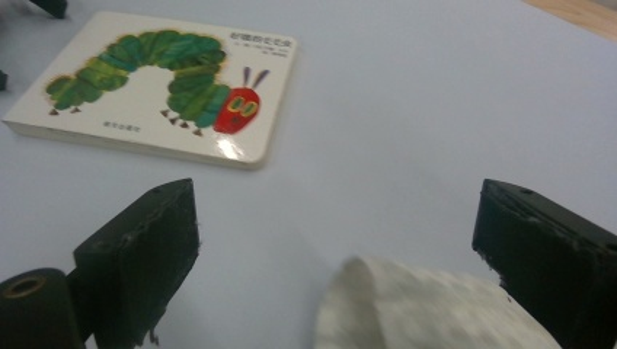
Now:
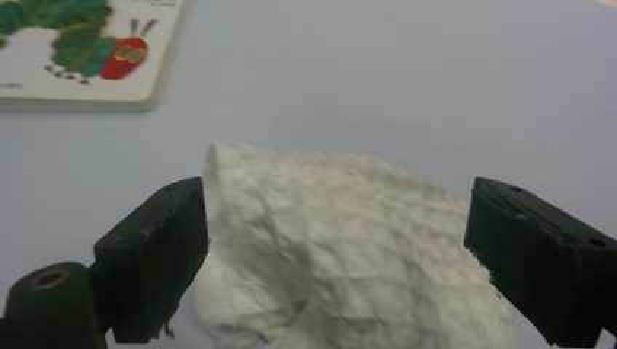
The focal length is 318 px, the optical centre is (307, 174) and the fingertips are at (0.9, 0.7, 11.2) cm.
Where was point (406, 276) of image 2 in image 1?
out of view
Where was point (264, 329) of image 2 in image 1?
out of view
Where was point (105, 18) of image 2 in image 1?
[219, 63]
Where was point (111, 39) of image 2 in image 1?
[224, 88]
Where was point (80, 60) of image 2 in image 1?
[194, 107]
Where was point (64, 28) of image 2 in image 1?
[180, 70]
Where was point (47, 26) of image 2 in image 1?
[164, 66]
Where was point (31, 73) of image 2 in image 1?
[147, 116]
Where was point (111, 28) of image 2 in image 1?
[224, 75]
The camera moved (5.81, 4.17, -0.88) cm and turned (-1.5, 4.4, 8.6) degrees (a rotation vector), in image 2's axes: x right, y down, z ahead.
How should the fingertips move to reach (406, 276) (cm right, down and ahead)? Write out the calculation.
Match in image 1: out of view, so can't triangulate
Depth ≈ 12.5 cm
Right of the camera = (x - centre x) * depth / focal length = (406 - 307) * 12.5 / 318 = 3.9 cm
Down from the camera = (y - centre y) * depth / focal length = (276 - 174) * 12.5 / 318 = 4.0 cm
From the fingertips = (right, down, depth) - fingertips = (3.9, 4.0, 12.5) - (0.9, 0.7, 11.2) = (3.0, 3.3, 1.3) cm
Would closing now pinch that exact spot? no
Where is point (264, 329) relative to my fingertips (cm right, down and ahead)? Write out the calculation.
Match in image 1: out of view, so can't triangulate
Depth ≈ 13.9 cm
Right of the camera = (x - centre x) * depth / focal length = (264 - 307) * 13.9 / 318 = -1.9 cm
Down from the camera = (y - centre y) * depth / focal length = (329 - 174) * 13.9 / 318 = 6.8 cm
From the fingertips = (right, down, depth) - fingertips = (-1.9, 6.8, 13.9) - (0.9, 0.7, 11.2) = (-2.8, 6.1, 2.7) cm
Would closing now pinch that exact spot? no
